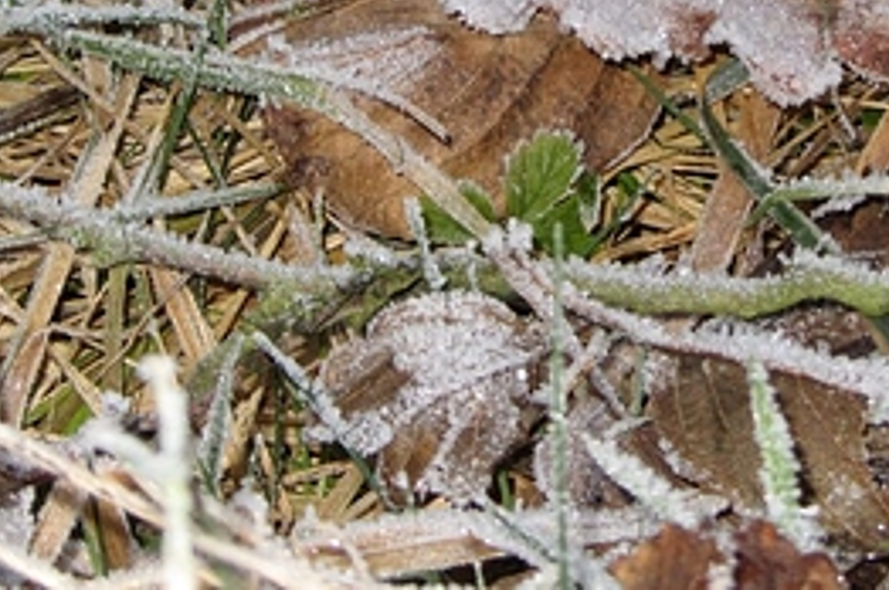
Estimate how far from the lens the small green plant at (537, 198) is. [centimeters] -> 32.0
